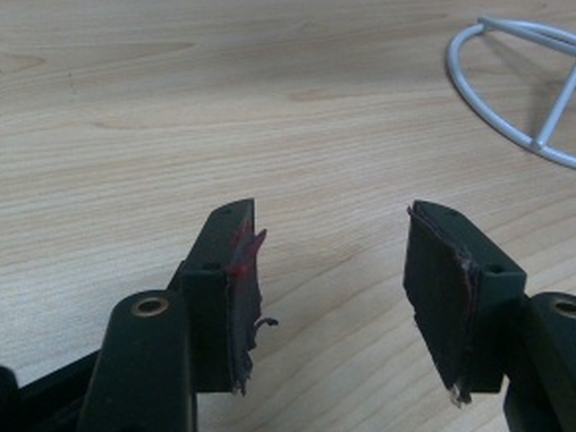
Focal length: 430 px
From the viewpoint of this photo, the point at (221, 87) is 0.21 metres away.
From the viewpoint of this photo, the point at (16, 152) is 0.17 metres away.
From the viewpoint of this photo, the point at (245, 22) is 0.25 metres away.
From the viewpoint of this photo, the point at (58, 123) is 0.18 metres away.
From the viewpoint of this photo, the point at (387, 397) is 0.13 metres away.
